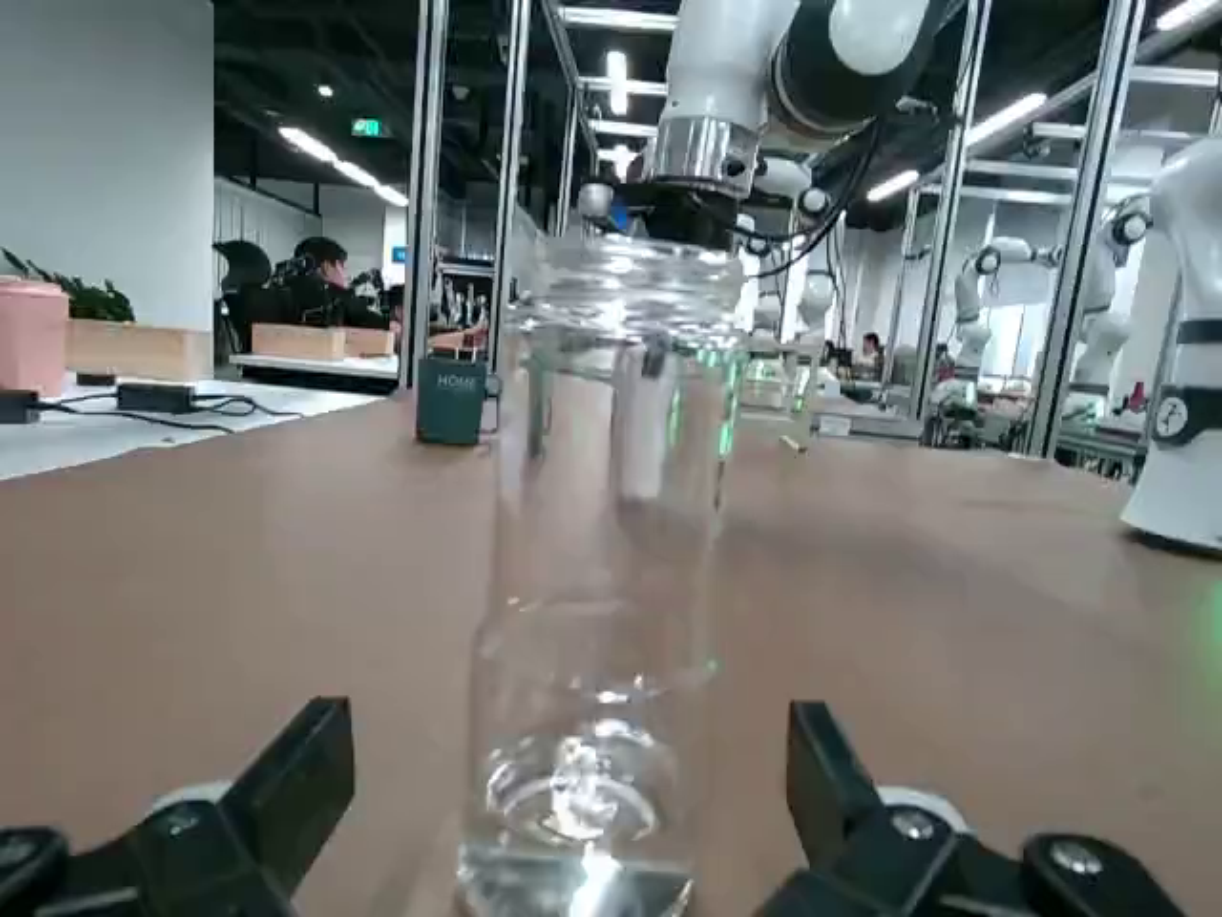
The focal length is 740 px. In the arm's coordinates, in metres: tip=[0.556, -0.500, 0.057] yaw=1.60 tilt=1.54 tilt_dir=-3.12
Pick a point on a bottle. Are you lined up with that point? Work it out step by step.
Bottle: pixel (602, 610)
Where the gripper would land if lowered straight down: (561, 878)
Error right in the picture ≈ 0.004 m
Error up in the picture ≈ 0.016 m
Picture right, in the arm's axes = (cos(yaw), sin(yaw)) = (cos(1.60), sin(1.60)) = (-0.029, 1.000)
Picture up, in the arm's axes = (-sin(yaw), cos(yaw)) = (-1.000, -0.029)
Move = error right * picture right + error up * picture up = 0.004 * (-0.029, 1.000) + 0.016 * (-1.000, -0.029) = (-0.016, 0.004) m
Target = tip + move = (0.556, -0.500) + (-0.016, 0.004) = (0.540, -0.496) m
Distance to move = sqrt((-0.016)^2 + 0.004^2) = 0.016 m
Lined up (within 0.02 m)? 0.016 < 0.02, so yes
